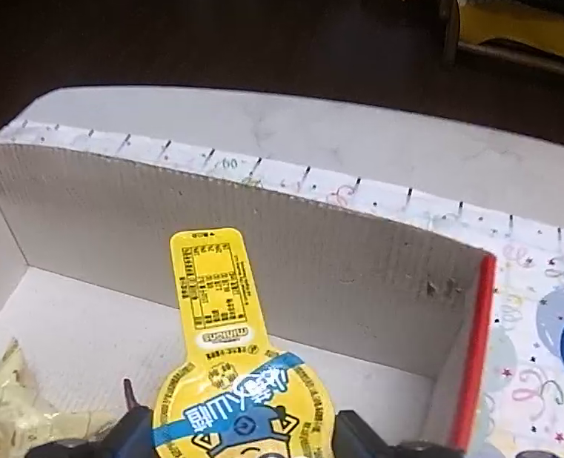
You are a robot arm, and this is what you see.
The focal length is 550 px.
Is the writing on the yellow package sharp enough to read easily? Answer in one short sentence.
No, the image is a bit soft, so most of the small print is hard to read.
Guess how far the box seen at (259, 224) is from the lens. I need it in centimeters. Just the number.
25.5
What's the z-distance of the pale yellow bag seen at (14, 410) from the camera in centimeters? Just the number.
23.1
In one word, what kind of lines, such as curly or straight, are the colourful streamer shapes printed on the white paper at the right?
Curly
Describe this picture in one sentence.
A yellow cartoon-print package with a blue band sits in an open white cardboard box with a red edge, next to a crumpled pale yellow wrapper, with the gripper's dark tips at the bottom of the view.
